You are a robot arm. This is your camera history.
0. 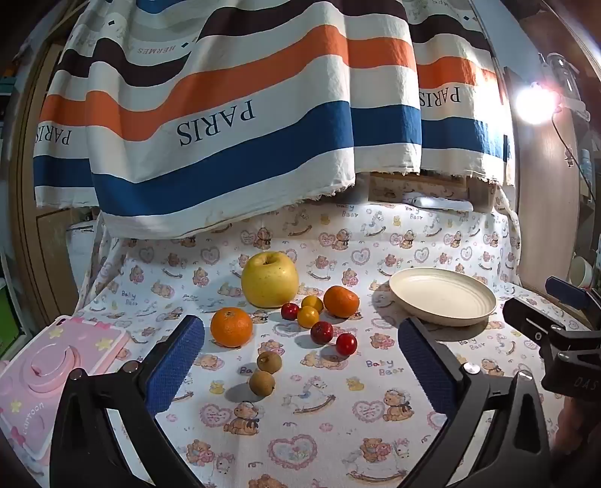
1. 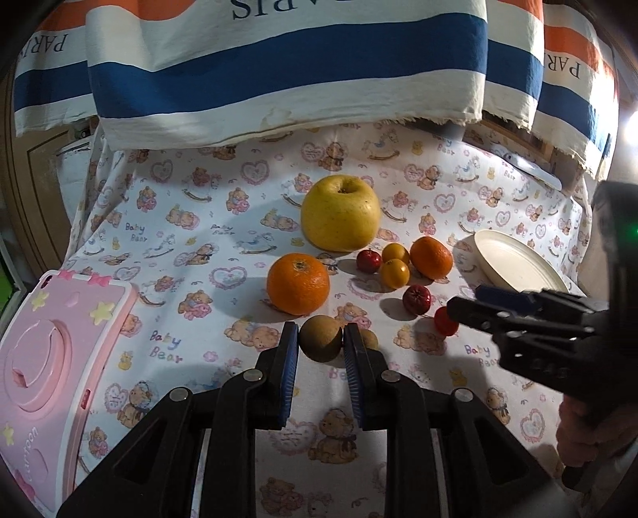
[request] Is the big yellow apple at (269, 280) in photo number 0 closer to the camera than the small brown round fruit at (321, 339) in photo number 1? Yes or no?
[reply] no
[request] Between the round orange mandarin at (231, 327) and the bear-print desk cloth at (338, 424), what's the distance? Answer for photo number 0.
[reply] about 0.148 metres
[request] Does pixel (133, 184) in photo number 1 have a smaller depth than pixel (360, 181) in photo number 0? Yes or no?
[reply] yes
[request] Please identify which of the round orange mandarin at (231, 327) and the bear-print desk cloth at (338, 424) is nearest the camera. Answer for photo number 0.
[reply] the bear-print desk cloth
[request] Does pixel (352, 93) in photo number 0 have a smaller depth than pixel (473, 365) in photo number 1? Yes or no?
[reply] no
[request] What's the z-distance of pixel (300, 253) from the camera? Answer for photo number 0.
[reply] about 0.389 metres
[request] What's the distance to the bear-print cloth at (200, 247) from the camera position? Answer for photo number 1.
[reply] about 0.253 metres
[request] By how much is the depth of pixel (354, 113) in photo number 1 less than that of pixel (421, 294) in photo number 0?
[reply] 0.157 metres
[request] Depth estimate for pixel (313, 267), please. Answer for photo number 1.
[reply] about 0.183 metres
